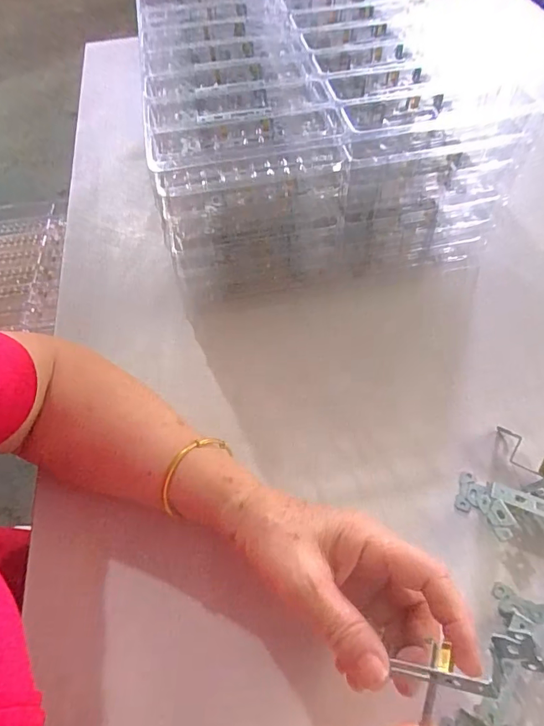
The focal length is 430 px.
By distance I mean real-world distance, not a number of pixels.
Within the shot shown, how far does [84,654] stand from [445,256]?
0.503 m

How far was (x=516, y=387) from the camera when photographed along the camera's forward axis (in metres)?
0.405

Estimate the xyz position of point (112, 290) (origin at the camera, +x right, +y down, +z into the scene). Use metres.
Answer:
(-0.191, -0.086, 0.510)

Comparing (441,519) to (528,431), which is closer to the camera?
(441,519)

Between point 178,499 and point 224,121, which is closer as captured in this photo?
point 178,499

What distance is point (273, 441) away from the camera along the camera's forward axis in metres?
0.388

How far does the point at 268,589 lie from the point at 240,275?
0.296m

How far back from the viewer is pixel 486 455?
1.208 feet

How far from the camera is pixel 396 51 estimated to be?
0.460 metres

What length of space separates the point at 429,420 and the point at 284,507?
0.598ft

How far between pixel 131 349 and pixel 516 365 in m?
0.391

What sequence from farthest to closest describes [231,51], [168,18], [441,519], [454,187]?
1. [168,18]
2. [231,51]
3. [454,187]
4. [441,519]

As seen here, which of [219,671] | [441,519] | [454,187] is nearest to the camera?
[219,671]

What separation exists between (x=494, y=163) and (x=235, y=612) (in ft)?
1.486

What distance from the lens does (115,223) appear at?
567 mm

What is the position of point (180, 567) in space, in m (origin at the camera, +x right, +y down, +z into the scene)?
(-0.071, 0.157, 0.326)

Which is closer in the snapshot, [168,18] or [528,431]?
[528,431]

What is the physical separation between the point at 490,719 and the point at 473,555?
9.9cm

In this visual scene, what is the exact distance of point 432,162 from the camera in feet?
1.320

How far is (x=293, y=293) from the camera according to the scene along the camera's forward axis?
471mm

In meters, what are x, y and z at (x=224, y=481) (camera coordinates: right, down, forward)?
(-0.034, 0.083, 0.299)

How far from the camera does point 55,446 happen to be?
347mm

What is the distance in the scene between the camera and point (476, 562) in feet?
1.054
